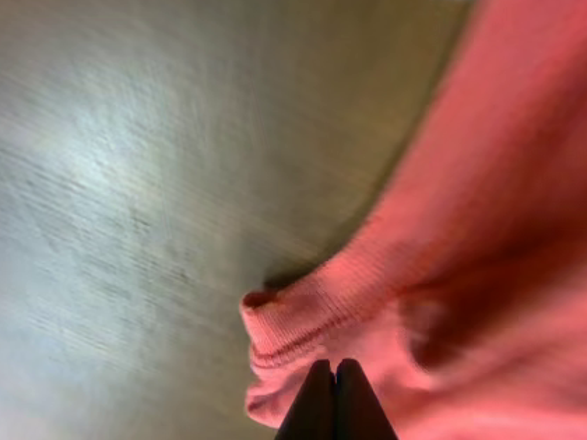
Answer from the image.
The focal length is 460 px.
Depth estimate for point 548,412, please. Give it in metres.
0.110
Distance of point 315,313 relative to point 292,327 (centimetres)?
0.9
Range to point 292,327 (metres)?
0.124
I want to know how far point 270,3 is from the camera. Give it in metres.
0.086
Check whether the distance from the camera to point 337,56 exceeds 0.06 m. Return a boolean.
True
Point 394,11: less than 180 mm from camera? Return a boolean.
True
